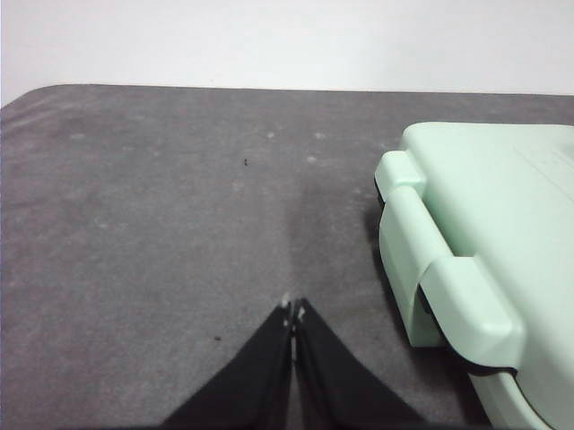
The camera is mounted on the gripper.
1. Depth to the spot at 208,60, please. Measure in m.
Approximately 0.647 metres.
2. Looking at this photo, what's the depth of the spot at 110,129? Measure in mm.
Approximately 521 millimetres.
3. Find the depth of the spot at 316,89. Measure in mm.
Approximately 680 millimetres.
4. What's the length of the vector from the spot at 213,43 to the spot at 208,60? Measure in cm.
Approximately 2.7 centimetres.
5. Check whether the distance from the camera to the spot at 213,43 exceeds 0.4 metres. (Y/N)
Y.
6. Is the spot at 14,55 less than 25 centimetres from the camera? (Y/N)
N.
